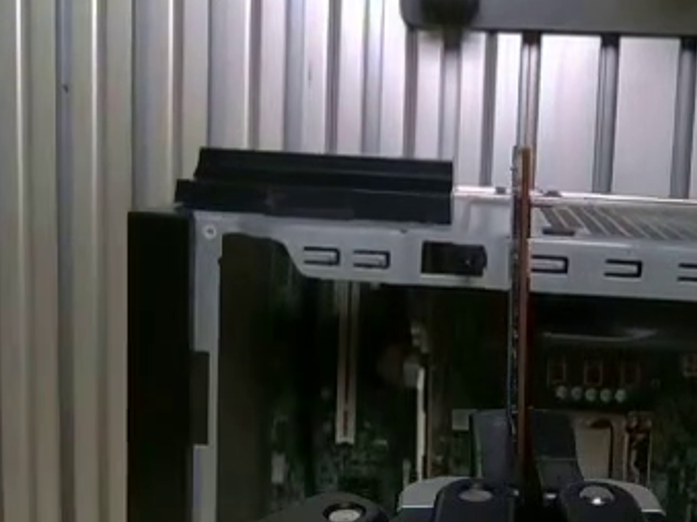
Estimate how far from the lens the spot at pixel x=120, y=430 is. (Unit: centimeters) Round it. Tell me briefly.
46 cm from the camera.
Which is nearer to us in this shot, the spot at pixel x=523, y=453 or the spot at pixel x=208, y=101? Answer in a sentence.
That would be the spot at pixel x=523, y=453.
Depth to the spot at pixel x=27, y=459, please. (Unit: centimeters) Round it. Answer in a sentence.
It's 47 cm away.
